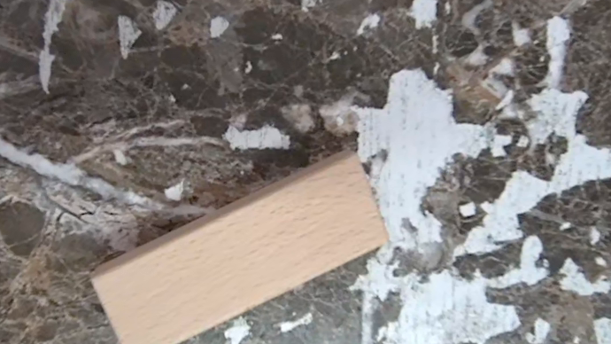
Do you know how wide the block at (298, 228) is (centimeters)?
about 3.0 cm

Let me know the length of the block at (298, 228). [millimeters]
about 89 mm

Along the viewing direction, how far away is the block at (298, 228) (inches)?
about 7.2 in

